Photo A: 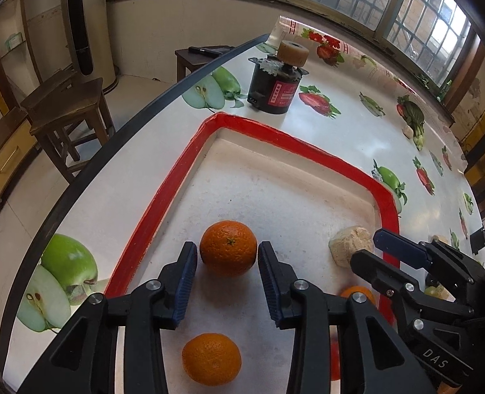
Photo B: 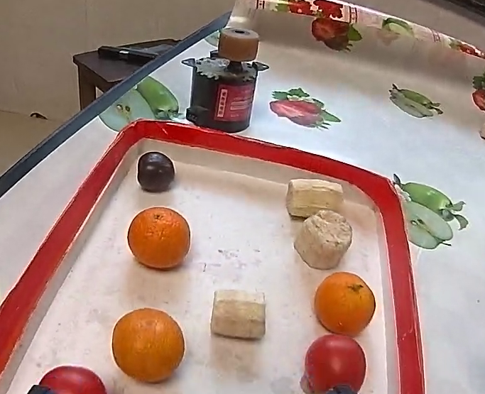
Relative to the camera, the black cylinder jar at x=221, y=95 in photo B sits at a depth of 0.372 m.
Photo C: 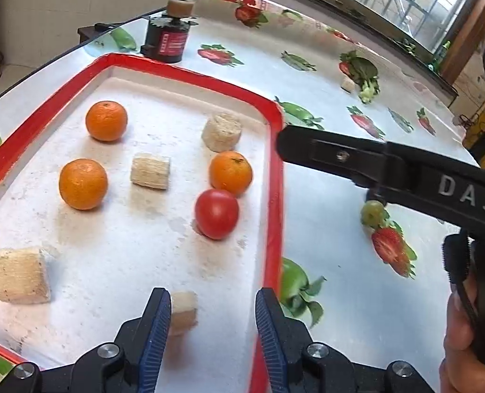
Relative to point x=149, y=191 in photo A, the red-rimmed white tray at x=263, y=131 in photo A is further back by 0.032 m.
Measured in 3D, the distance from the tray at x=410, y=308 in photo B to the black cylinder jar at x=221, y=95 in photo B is 0.234 m.
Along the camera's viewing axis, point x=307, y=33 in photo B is 0.625 m out.
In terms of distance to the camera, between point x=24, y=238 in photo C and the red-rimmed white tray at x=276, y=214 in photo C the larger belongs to the red-rimmed white tray at x=276, y=214 in photo C.
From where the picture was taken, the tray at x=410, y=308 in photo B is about 0.232 m away.
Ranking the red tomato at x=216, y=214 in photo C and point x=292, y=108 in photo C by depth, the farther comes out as point x=292, y=108 in photo C.
